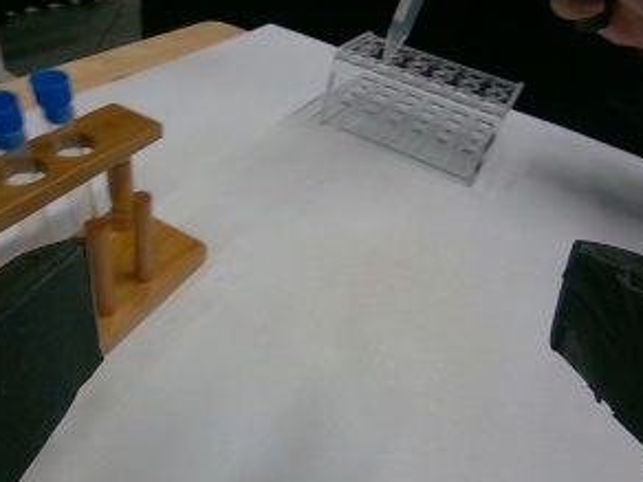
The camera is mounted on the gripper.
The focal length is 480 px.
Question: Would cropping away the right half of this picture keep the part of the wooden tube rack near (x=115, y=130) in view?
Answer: yes

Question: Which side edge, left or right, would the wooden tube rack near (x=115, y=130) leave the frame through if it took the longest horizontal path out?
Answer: right

